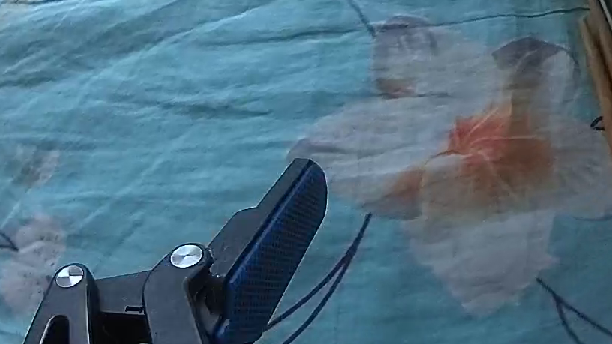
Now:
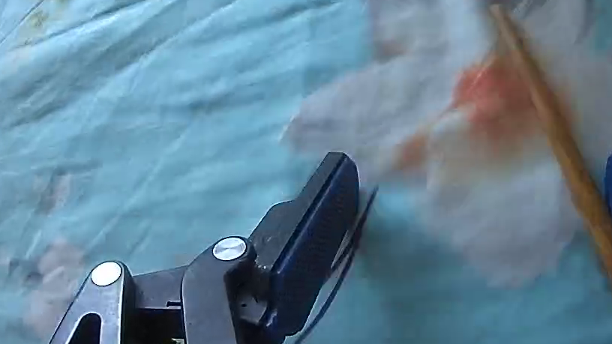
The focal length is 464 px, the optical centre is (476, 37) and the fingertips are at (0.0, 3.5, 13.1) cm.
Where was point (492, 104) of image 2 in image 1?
[482, 152]
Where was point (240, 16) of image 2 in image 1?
[251, 28]
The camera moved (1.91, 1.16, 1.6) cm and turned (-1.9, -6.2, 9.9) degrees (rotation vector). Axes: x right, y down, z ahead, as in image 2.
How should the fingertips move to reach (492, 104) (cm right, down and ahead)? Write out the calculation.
In image 1: (482, 152)
Lens distortion: small
Without the rotation = (482, 152) rotated by (1.9, 6.2, -9.9) degrees = (550, 130)
Disparity in x = 550 - 492 = 58 px
Pixels from centre = 550 - 476 = 74 px
Depth = (focal length · move right - pixels from centre · move ahead) / disparity = (464 · 1.91 - 74 · 1.6) / 58 = (886.24 - 118.4) / 58 = 767.84 / 58 = 13.2 cm
Right of the camera = (x - centre x) · depth / focal length = (492 - 476) · 13.2 / 464 = 0.5 cm
Down from the camera = (y - centre y) · depth / focal length = (104 - 37) · 13.2 / 464 = 1.9 cm
Offset = (right, down, depth) - fingertips = (0.5, 1.9, 13.2) - (0.0, 3.5, 13.1) = (0.5, -1.6, 0.1) cm
Between the fingers? maybe
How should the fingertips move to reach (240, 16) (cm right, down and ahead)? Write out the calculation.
In image 1: (251, 28)
Lens distortion: large, but it mostly cancels out here
Without the rotation = (251, 28) rotated by (1.9, 6.2, -9.9) degrees = (310, 46)
Disparity in x = 310 - 240 = 70 px
Pixels from centre = 310 - 476 = -166 px
Depth = (focal length · move right - pixels from centre · move ahead) / disparity = (464 · 1.91 - (-166) · 1.6) / 70 = (886.24 - (-265.6)) / 70 = 1151.84 / 70 = 16.5 cm
Right of the camera ≈ -9.3 cm
Down from the camera ≈ -0.8 cm
Offset = (right, down, depth) - fingertips = (-9.3, -0.8, 16.5) - (0.0, 3.5, 13.1) = (-9.3, -4.3, 3.4) cm
Between the fingers? no
